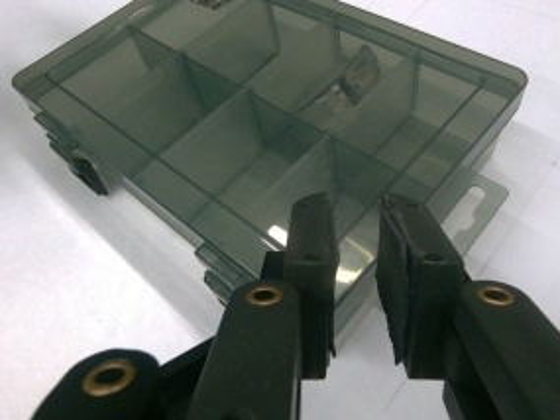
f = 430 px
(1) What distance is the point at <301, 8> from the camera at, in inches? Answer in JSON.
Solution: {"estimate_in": 8.6}
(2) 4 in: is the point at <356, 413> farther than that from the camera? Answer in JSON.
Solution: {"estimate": true}
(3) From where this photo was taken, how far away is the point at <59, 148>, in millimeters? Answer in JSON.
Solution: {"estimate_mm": 206}
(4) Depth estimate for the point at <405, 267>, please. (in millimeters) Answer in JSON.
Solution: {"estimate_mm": 80}
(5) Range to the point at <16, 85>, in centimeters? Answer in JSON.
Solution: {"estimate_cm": 21.3}
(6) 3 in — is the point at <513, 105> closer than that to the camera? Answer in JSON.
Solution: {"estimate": false}
